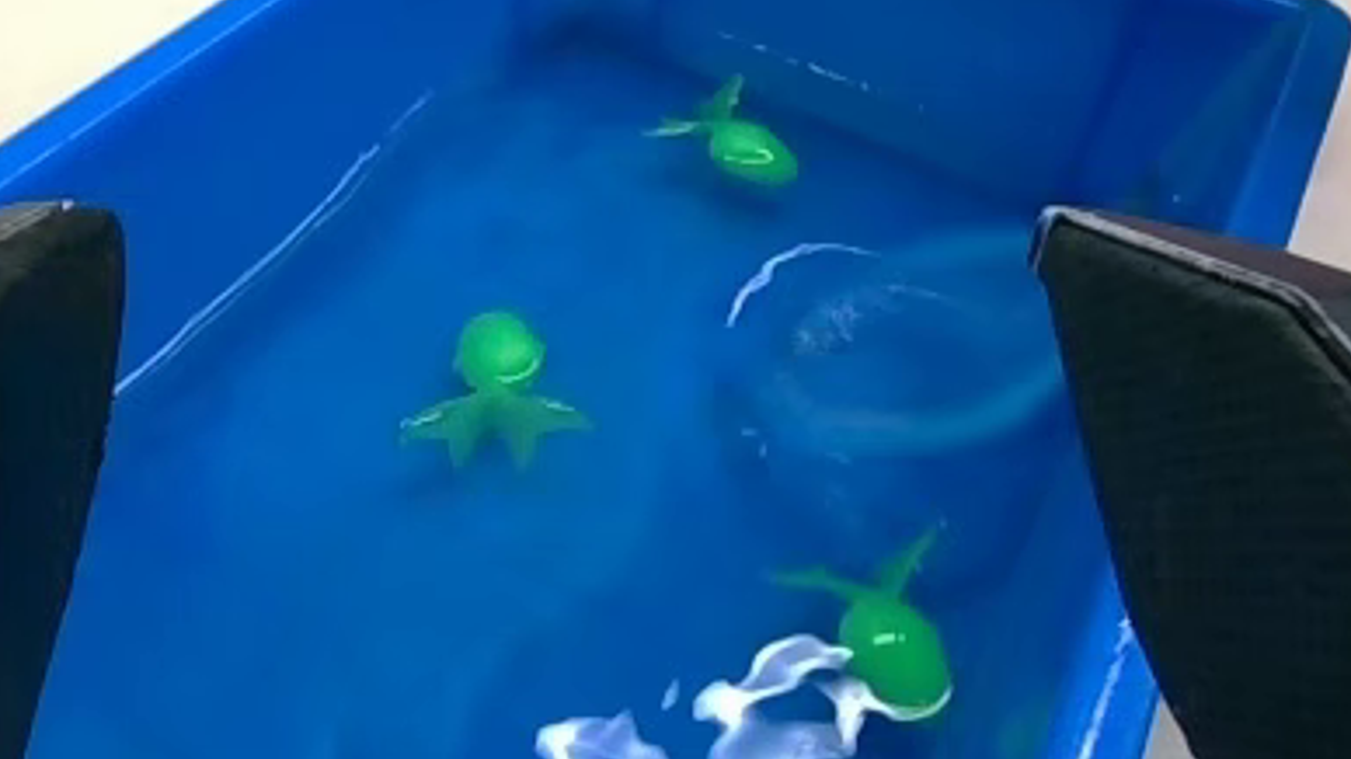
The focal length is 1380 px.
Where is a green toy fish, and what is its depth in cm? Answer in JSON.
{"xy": [503, 360], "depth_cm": 28.3}
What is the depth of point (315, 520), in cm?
25.8
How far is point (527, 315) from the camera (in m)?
0.30
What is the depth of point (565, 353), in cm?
29.5
